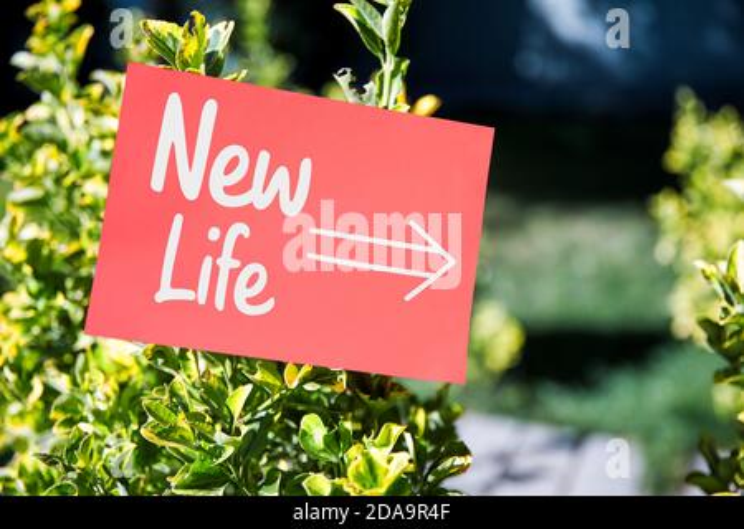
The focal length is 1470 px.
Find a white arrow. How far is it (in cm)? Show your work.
Location: (391, 243)
Edges: (310, 230), (453, 265)
Size in pixels = √((453 − 310)² + (265 − 230)²) = 147 px
Real size ≈ 11.5 cm
Distance from the camera = focal length × real size / size in pixels = 1470 × 11.5 / 147 = 115.0 cm
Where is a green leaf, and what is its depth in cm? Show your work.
Location: (192, 43)
Edges: (187, 70), (197, 12)
Size in pixels = √((197 − 187)² + (70 − 12)²) = 59 px
Real size ≈ 4.6 cm
Distance from the camera = focal length × real size / size in pixels = 1470 × 4.6 / 59 = 114.6 cm
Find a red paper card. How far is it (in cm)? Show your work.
Location: (291, 227)
Edges: (109, 197), (473, 260)
Size in pixels = √((473 − 109)² + (260 − 197)²) = 369 px
Real size ≈ 28.7 cm
Distance from the camera = focal length × real size / size in pixels = 1470 × 28.7 / 369 = 114.3 cm
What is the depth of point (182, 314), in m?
1.142
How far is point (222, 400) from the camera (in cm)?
115.5
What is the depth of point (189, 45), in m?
1.148
